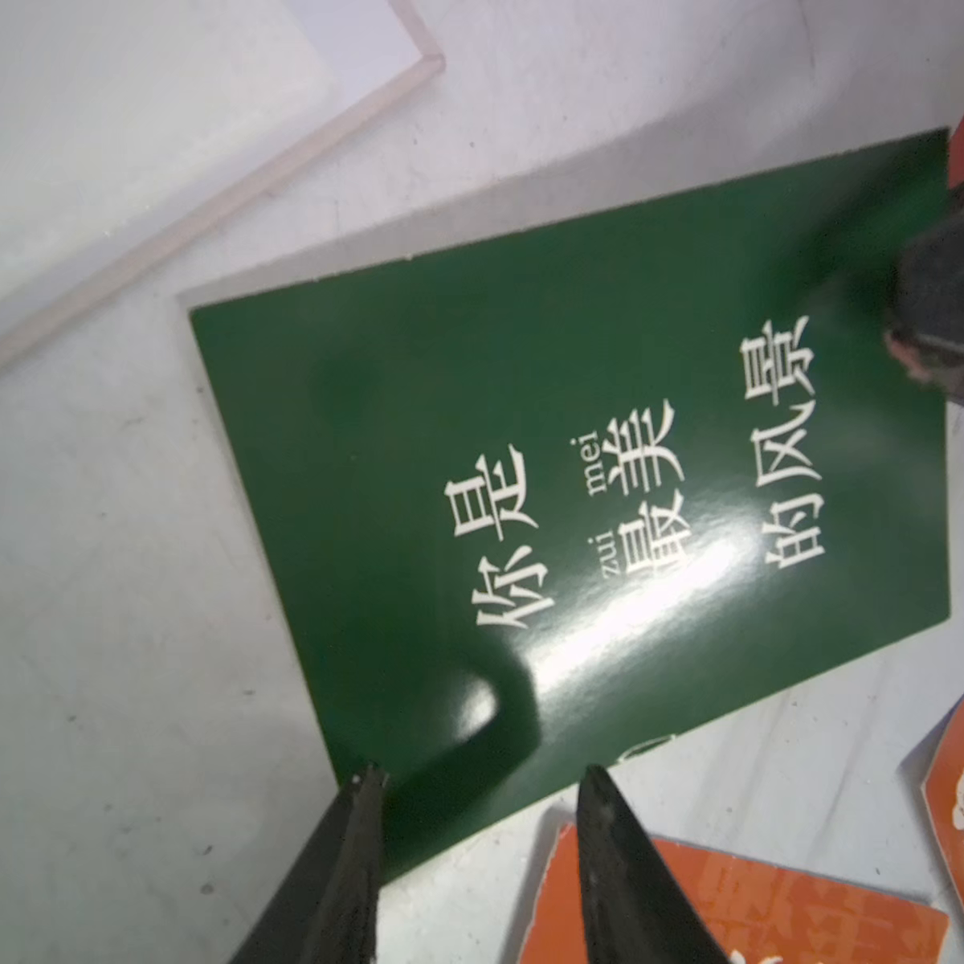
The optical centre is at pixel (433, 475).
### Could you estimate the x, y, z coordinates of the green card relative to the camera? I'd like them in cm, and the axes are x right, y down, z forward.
2.4, -0.8, 10.4

